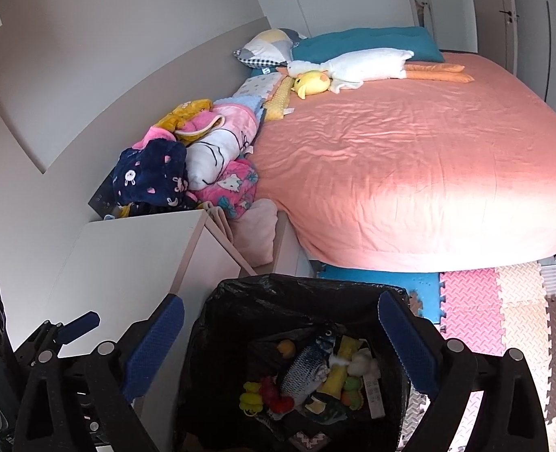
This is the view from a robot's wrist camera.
* **less depth (the spot at pixel (214, 227) vs the spot at pixel (390, 80)):** the spot at pixel (214, 227)
* **less depth (the spot at pixel (279, 125) vs the black bag seen at (265, 298)):** the black bag seen at (265, 298)
* **less depth (the spot at pixel (425, 264) vs the spot at pixel (189, 181)):** the spot at pixel (189, 181)
* **less depth (the spot at pixel (297, 258) vs the spot at pixel (132, 169)):** the spot at pixel (132, 169)
